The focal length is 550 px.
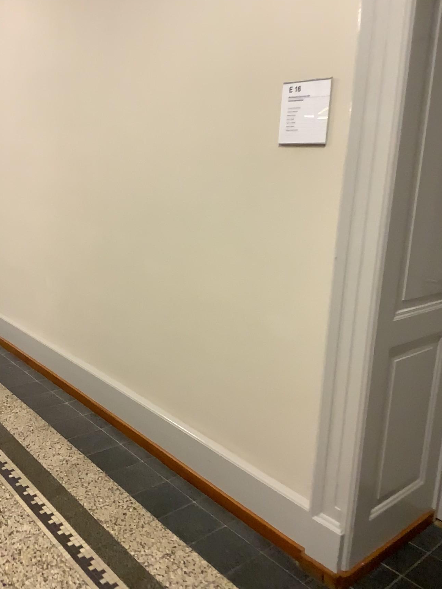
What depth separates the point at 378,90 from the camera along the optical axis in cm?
162

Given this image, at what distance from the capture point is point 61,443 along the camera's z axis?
2.76 metres

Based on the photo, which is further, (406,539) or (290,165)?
(406,539)

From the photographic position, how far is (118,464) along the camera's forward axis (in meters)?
2.61

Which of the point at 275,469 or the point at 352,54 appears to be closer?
the point at 352,54

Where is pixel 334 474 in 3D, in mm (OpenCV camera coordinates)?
(395, 624, 1929)

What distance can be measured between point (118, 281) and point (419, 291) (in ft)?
5.27

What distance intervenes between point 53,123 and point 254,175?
5.72ft

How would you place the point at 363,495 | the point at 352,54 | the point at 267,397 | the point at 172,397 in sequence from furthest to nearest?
1. the point at 172,397
2. the point at 267,397
3. the point at 363,495
4. the point at 352,54

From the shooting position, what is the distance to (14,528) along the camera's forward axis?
6.97 ft

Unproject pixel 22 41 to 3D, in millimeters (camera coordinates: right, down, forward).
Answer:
(-1285, -1640, 3468)

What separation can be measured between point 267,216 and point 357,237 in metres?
0.43

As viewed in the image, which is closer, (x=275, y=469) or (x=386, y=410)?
(x=386, y=410)

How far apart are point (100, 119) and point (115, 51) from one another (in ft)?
1.16

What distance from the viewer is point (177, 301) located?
2555 mm

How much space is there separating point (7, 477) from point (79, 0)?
2.45 metres

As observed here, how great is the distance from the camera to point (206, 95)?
7.35 feet

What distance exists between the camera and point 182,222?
246 cm

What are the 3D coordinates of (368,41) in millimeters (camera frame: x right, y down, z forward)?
(444, -763, 1629)

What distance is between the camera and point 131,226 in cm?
277

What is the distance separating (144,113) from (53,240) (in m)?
1.21

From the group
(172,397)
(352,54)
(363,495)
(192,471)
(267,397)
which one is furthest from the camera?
(172,397)

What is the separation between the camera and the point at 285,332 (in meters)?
2.07
